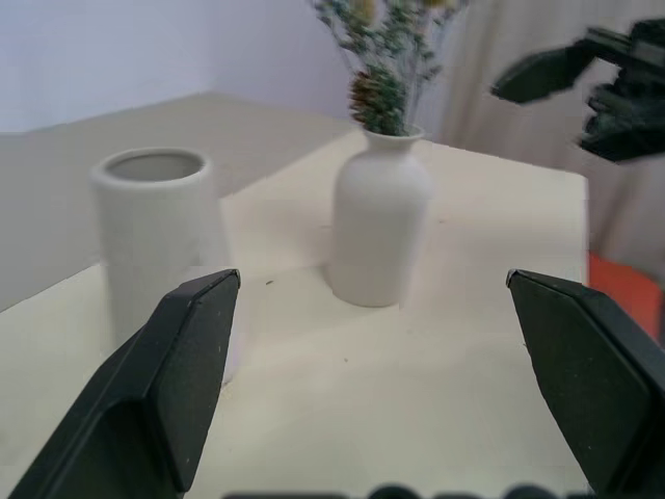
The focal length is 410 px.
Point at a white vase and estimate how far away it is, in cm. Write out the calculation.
Location: (384, 189)
Opposite edges: (334, 212), (424, 220)
Apparent span = sqrt((424 - 334)^2 + (220 - 212)^2) = 90 px
Physical span: about 6.8 cm
Distance from the camera = focal length * physical span / apparent span = 410 * 6.8 / 90 = 31.0 cm
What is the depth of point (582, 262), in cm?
43.3
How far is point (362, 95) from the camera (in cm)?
26.5
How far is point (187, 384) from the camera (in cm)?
7.0
